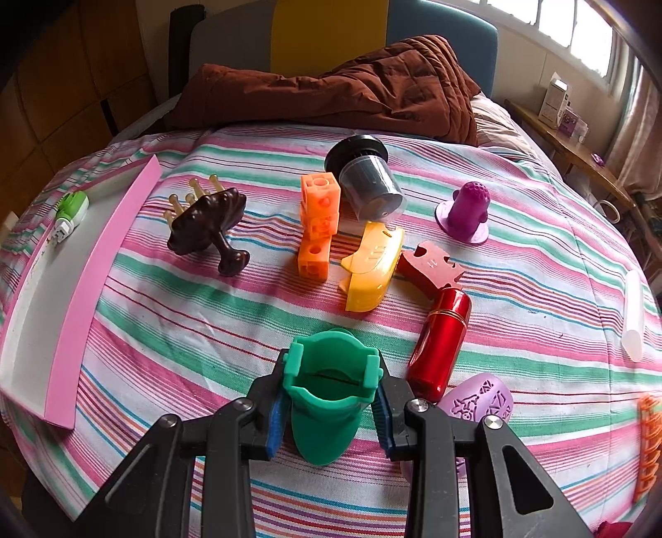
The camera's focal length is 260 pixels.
Suppose the red cylinder at pixel x=444, y=329 and the orange block at pixel x=313, y=251 switched positions. On which side of the orange block at pixel x=313, y=251 would the red cylinder at pixel x=444, y=329 then be, left or right?
A. left
B. right
-> A
Turn this photo 90° to the right: does the red cylinder at pixel x=444, y=329 end up above or below the orange block at pixel x=313, y=251?
A. above
B. below
-> B
